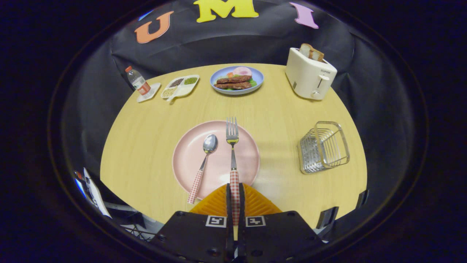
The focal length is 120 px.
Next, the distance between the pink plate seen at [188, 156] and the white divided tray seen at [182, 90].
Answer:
12.0 inches
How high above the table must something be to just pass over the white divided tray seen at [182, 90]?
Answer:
0.8 inches
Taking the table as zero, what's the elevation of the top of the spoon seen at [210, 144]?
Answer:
1.6 inches
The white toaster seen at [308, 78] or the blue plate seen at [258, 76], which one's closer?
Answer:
the white toaster
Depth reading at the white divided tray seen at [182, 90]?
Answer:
15.6 inches
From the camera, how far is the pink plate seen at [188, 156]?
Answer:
10.7 inches
